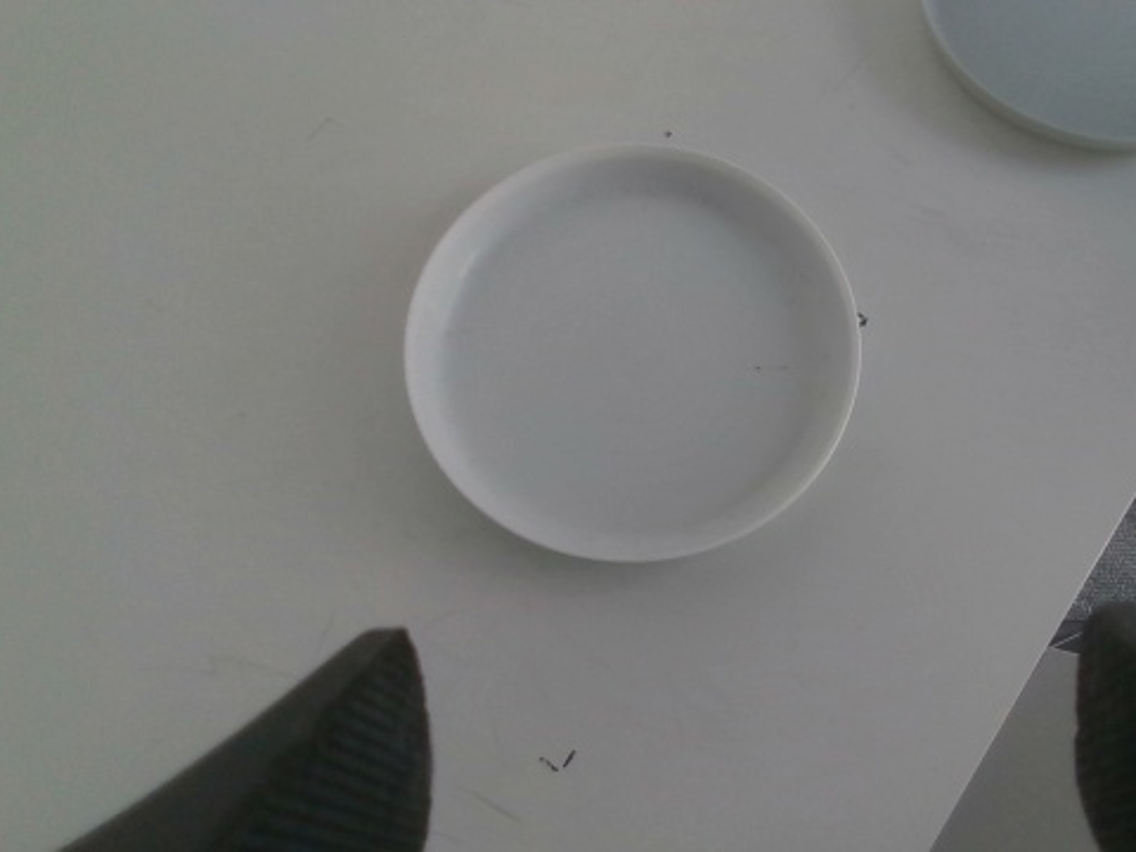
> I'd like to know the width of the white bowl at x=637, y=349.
The width across the white bowl at x=637, y=349 works out to 0.176 m.
